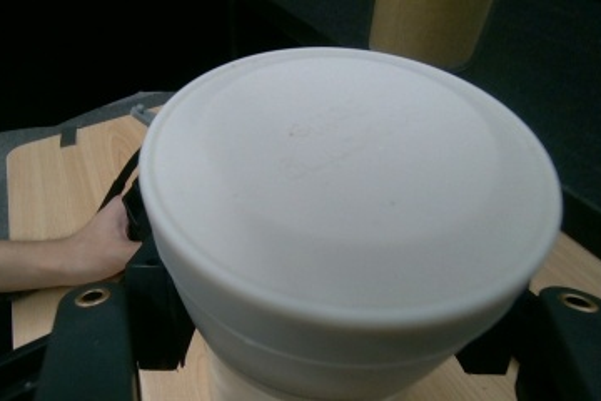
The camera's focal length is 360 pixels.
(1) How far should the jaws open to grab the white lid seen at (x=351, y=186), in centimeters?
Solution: Approx. 7.2 cm.
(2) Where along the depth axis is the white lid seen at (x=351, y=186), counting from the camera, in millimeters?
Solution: Approx. 62 mm.
